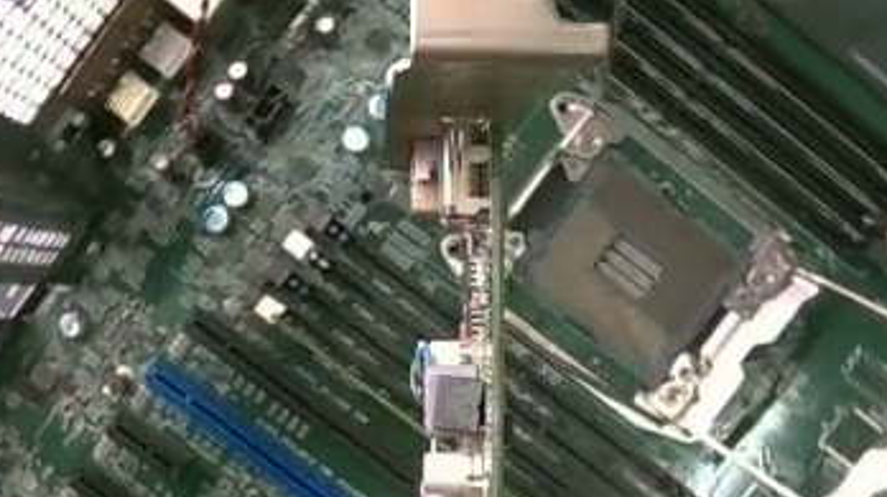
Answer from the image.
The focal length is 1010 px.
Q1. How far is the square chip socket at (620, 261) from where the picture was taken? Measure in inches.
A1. 12.5

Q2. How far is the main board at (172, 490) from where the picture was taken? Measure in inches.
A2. 12.6

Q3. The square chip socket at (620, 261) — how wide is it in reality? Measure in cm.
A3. 4.8

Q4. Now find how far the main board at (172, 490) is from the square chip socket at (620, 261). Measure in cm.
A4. 16.0

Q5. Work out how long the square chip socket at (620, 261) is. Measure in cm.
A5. 6.9

